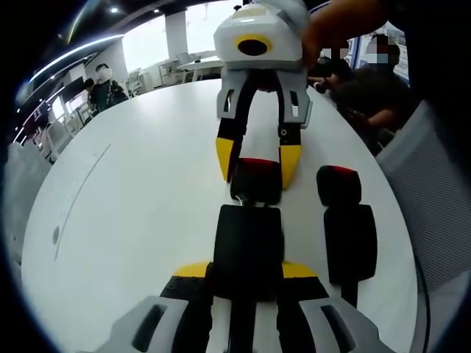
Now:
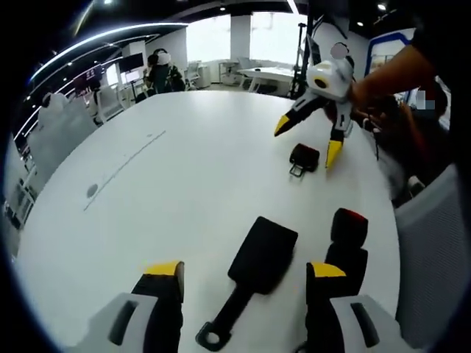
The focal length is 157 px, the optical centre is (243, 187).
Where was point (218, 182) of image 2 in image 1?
[172, 179]
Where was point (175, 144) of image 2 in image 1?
[121, 154]
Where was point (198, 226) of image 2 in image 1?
[161, 237]
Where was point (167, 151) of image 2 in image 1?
[114, 164]
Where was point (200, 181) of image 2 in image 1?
[152, 184]
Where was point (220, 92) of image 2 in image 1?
[161, 90]
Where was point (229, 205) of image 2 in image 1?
[189, 201]
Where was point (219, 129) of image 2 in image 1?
[164, 124]
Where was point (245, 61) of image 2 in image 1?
[184, 56]
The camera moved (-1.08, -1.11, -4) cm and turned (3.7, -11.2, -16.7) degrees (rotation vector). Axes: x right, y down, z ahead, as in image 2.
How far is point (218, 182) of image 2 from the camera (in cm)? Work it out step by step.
In image 1: (172, 179)
Lens distortion: too large to triangulate
Depth ≈ 24.1 cm
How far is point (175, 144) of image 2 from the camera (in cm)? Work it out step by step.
In image 1: (121, 154)
Lens distortion: too large to triangulate
Depth ≈ 31.6 cm
